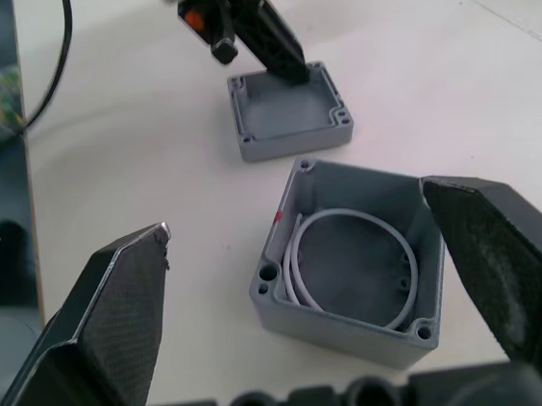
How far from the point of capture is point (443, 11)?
1.139 feet

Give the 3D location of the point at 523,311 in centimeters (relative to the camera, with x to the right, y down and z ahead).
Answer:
(4.4, 1.9, 6.6)

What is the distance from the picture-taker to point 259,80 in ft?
0.880

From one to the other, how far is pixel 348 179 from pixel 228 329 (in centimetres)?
9.2

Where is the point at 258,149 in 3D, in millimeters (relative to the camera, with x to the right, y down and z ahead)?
(-8, -33, 234)

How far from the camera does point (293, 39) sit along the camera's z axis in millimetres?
256

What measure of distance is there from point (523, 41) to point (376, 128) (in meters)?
0.177

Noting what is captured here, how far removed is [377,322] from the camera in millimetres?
175

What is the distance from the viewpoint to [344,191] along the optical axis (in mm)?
190

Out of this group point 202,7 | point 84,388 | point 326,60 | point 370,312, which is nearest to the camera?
point 84,388

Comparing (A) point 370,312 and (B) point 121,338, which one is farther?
(A) point 370,312

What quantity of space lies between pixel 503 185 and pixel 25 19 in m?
0.408

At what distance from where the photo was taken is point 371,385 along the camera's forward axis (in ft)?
0.166

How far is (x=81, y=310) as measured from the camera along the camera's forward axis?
0.063 meters

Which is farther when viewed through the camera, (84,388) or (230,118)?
(230,118)

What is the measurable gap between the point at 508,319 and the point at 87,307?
0.076 meters

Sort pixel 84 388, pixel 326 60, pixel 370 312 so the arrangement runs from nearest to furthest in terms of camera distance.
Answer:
pixel 84 388 < pixel 370 312 < pixel 326 60

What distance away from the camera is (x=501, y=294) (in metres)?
0.072

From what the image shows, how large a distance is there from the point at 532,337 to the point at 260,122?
212 mm

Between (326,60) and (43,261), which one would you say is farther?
(326,60)

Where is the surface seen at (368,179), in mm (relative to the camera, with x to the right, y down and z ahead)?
(47, -11, 180)

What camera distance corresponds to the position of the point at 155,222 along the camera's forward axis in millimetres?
213
